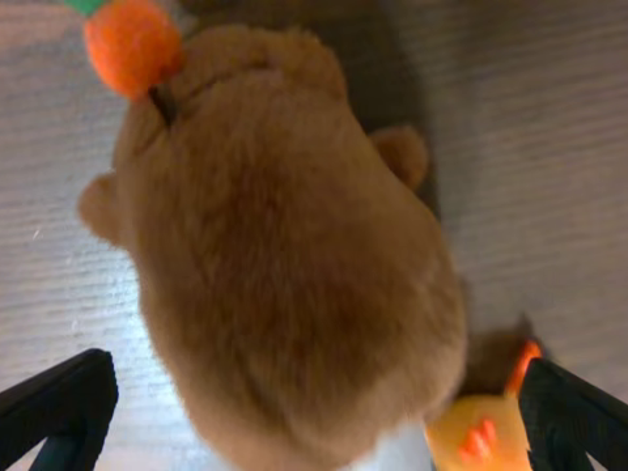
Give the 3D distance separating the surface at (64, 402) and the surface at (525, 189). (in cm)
15.2 centimetres.

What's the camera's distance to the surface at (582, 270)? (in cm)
16.8 centimetres.

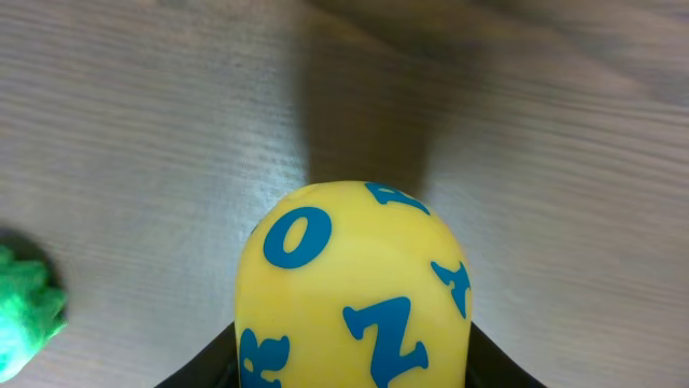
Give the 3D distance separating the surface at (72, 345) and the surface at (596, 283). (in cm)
24.1 centimetres.

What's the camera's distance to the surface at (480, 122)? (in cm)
12.3 centimetres.

